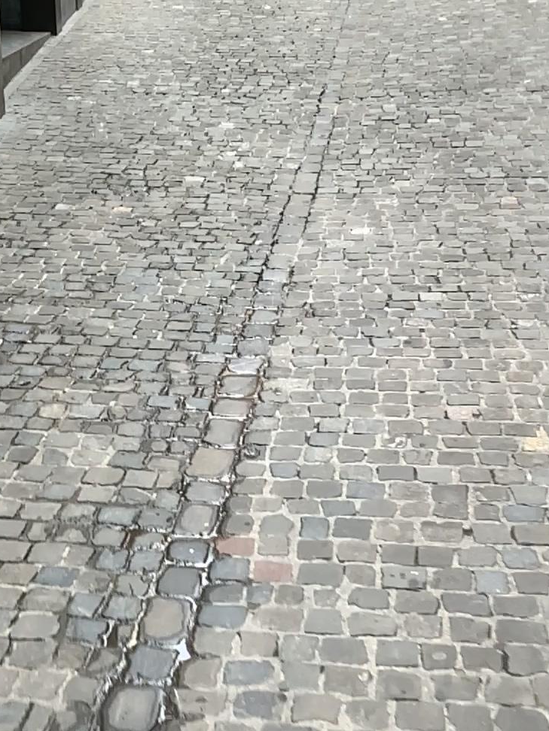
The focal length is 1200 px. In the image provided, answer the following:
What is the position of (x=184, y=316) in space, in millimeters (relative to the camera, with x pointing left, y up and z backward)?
(333, 180, -4455)

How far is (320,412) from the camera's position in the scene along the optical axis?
146 inches

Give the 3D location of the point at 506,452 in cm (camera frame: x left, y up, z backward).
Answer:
(-66, -25, -347)

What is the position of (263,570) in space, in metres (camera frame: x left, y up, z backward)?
(0.03, -0.49, -2.88)

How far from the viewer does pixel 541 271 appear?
4912mm

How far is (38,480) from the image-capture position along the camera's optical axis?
3.27 meters

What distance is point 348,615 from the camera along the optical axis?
2.70 meters

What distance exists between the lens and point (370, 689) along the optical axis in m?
2.45

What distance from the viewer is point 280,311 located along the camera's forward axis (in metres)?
4.52

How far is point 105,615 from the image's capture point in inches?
106

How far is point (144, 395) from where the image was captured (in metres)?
3.82

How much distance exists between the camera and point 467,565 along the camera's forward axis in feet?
9.52
